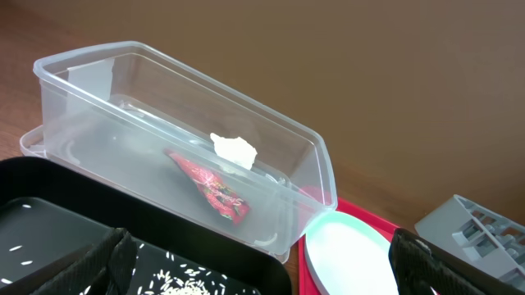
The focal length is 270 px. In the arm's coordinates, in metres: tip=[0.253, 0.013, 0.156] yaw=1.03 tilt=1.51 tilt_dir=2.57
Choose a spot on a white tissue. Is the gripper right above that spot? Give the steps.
White tissue: at (234, 150)
Where the gripper would land: below the image
Offset right in the image ≈ 0.013 m
Offset up in the image ≈ 0.258 m
Image right, in the arm's axes = (cos(yaw), sin(yaw)) = (cos(1.03), sin(1.03)) = (0.515, 0.857)
Image up, in the arm's axes = (-sin(yaw), cos(yaw)) = (-0.857, 0.515)
Move = offset right × image right + offset up × image up = 0.013 × (0.515, 0.857) + 0.258 × (-0.857, 0.515) = (-0.214, 0.144) m
Target = tip + move = (0.253, 0.013) + (-0.214, 0.144) = (0.039, 0.157) m
Distance to move = √((-0.214)² + 0.144²) = 0.258 m
Lined up (within 0.02 m)? 0.258 ≥ 0.02, so no
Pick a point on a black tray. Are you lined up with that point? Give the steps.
Black tray: at (79, 207)
Where the gripper would land: below the image
Offset right in the image ≈ -0.111 m
Offset up in the image ≈ 0.117 m
Image right, in the arm's axes = (cos(yaw), sin(yaw)) = (cos(1.03), sin(1.03)) = (0.515, 0.857)
Image up, in the arm's axes = (-sin(yaw), cos(yaw)) = (-0.857, 0.515)
Move = offset right × image right + offset up × image up = -0.111 × (0.515, 0.857) + 0.117 × (-0.857, 0.515) = (-0.157, -0.035) m
Target = tip + move = (0.253, 0.013) + (-0.157, -0.035) = (0.096, -0.022) m
Distance to move = √((-0.157)² + (-0.035)²) = 0.161 m
Lined up (within 0.02 m)? 0.161 ≥ 0.02, so no
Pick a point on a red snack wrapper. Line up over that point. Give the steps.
Red snack wrapper: at (226, 203)
Where the gripper would land: below the image
Offset right in the image ≈ 0.016 m
Offset up in the image ≈ 0.147 m
Image right, in the arm's axes = (cos(yaw), sin(yaw)) = (cos(1.03), sin(1.03)) = (0.515, 0.857)
Image up, in the arm's axes = (-sin(yaw), cos(yaw)) = (-0.857, 0.515)
Move = offset right × image right + offset up × image up = 0.016 × (0.515, 0.857) + 0.147 × (-0.857, 0.515) = (-0.118, 0.089) m
Target = tip + move = (0.253, 0.013) + (-0.118, 0.089) = (0.135, 0.102) m
Distance to move = √((-0.118)² + 0.089²) = 0.148 m
Lined up before moving (within 0.02 m)? 0.148 ≥ 0.02, so no
